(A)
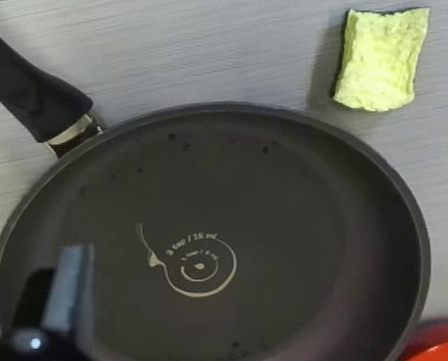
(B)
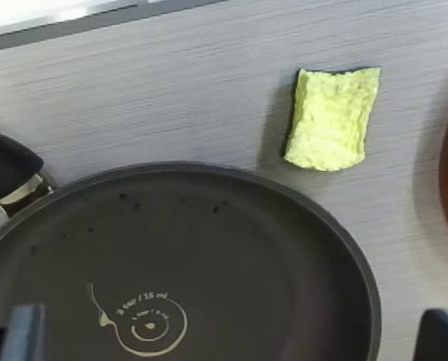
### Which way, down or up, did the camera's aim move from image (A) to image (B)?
up

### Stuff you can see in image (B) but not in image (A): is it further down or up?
up

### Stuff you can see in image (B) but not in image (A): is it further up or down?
up

